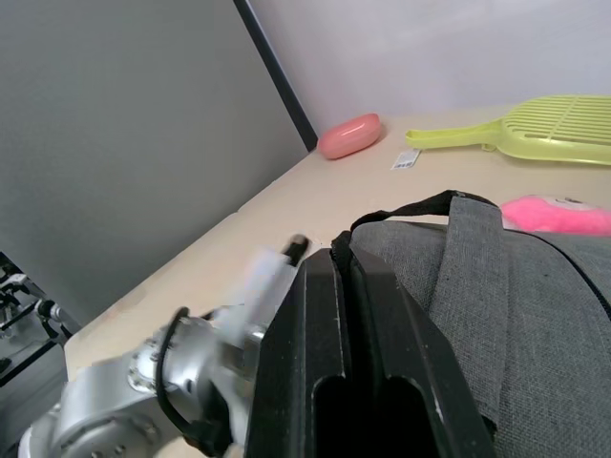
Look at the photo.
measured depth of the surface at (x=557, y=312) (mm)	100
line length the surface at (x=199, y=333) to the surface at (x=146, y=426) (mm)	64
depth of the surface at (x=199, y=333) (mm)	229
the surface at (x=508, y=364) vs the surface at (x=146, y=426) closest	surface at (x=508, y=364)
the surface at (x=131, y=389) depth (mm)	223
